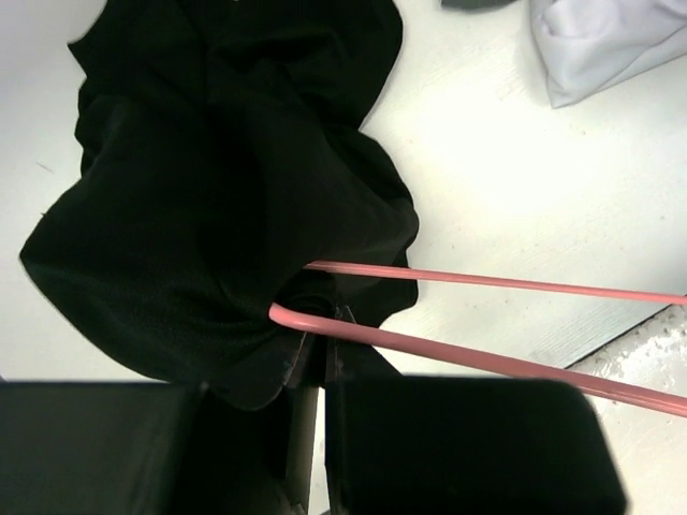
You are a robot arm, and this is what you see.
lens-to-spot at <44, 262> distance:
18 centimetres
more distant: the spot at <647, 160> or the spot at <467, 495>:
The spot at <647, 160>
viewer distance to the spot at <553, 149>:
45 centimetres
